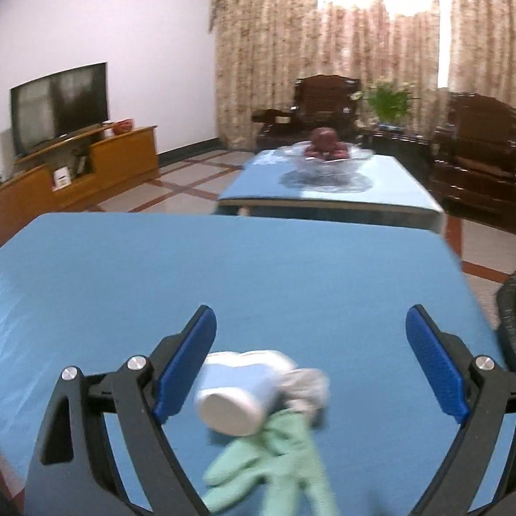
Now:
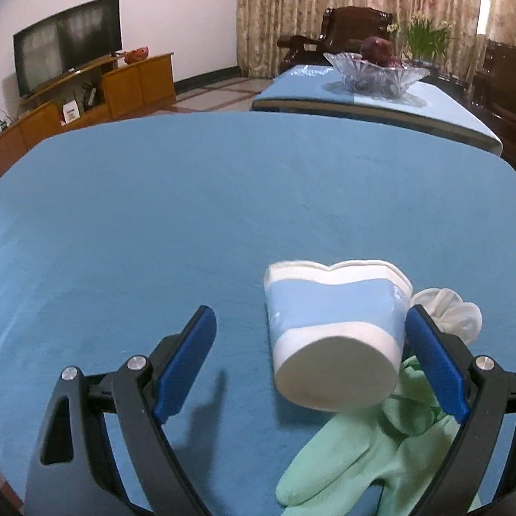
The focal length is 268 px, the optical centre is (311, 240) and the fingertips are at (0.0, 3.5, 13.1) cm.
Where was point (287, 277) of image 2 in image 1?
[211, 363]
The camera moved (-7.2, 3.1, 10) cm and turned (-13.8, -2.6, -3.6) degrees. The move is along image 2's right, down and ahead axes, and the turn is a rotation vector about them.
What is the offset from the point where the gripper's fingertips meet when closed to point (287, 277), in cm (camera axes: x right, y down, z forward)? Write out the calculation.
In image 1: (211, 363)
Lens distortion: too large to triangulate
Depth by eye ~ 13.7 cm
Right of the camera = (x - centre x) * depth / focal length = (287 - 311) * 13.7 / 268 = -1.2 cm
Down from the camera = (y - centre y) * depth / focal length = (277 - 240) * 13.7 / 268 = 1.9 cm
From the fingertips = (right, down, depth) - fingertips = (-1.2, 1.9, 13.7) - (0.0, 3.5, 13.1) = (-1.2, -1.6, 0.6) cm
Between the fingers? maybe
